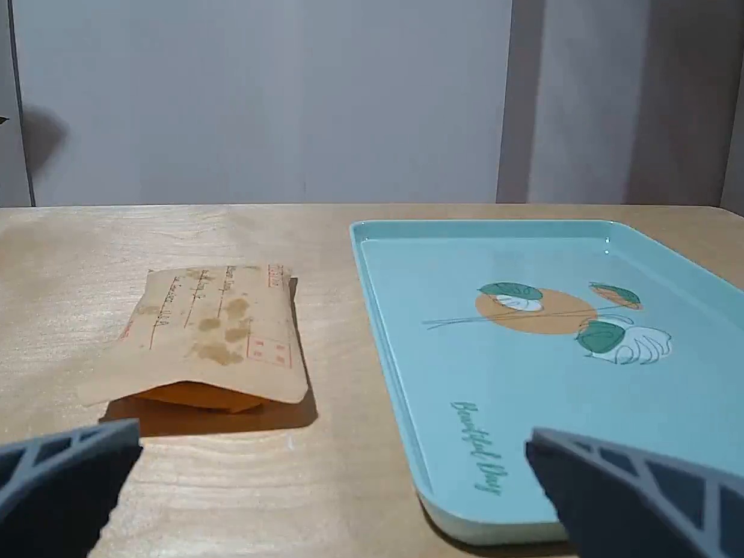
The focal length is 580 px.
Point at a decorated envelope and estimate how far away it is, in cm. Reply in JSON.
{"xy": [217, 331], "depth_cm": 27.0}
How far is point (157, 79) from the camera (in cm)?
156.4
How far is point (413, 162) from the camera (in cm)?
150.1
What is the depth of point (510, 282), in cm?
38.6
